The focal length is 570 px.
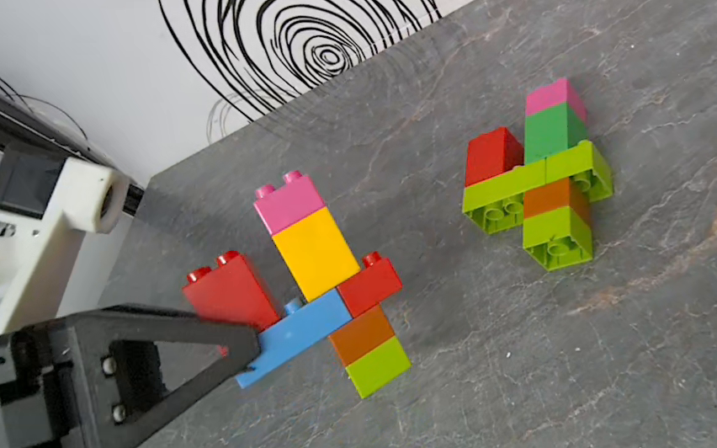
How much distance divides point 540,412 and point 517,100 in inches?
9.07

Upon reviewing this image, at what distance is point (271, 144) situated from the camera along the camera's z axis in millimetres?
703

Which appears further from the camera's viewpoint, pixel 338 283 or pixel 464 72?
pixel 464 72

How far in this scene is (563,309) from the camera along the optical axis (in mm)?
318

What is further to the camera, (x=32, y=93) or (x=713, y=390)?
(x=32, y=93)

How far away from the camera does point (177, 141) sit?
0.86 meters

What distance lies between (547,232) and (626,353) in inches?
3.04

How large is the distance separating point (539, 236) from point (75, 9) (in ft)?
2.01

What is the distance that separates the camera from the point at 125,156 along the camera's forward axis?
923 millimetres

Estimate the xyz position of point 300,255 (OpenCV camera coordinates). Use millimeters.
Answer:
(-26, 16, 322)

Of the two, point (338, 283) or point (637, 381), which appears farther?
point (338, 283)

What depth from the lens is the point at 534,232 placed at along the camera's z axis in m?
0.32

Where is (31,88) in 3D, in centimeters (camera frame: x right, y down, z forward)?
(-39.2, -16.2, 85.5)

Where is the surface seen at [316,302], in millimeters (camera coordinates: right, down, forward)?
(-18, 39, 316)

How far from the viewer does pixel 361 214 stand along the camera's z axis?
513 mm

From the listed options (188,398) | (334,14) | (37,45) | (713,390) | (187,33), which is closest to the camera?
(713,390)

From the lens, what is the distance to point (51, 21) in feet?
2.44

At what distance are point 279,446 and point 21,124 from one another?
63.5 cm

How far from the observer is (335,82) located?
664mm

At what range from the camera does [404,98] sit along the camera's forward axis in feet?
1.80

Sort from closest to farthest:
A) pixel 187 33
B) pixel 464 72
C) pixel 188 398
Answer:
1. pixel 188 398
2. pixel 464 72
3. pixel 187 33

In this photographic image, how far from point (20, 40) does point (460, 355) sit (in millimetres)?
674

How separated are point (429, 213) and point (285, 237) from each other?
154mm
